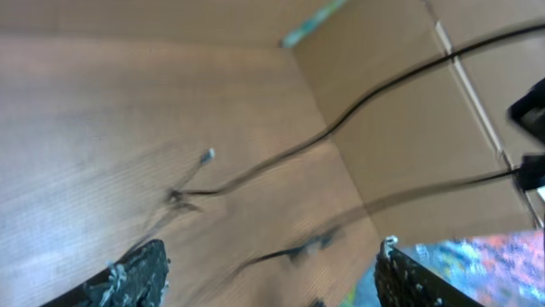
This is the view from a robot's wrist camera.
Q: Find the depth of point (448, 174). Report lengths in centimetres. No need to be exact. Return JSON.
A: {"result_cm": 85}
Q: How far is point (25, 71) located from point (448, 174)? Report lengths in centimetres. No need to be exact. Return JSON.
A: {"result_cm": 102}
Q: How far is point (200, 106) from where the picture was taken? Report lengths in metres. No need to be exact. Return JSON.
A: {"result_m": 0.71}
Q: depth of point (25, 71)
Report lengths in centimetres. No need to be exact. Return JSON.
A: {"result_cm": 49}
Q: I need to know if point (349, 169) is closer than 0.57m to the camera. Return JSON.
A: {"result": false}
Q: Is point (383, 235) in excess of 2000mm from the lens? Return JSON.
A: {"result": false}
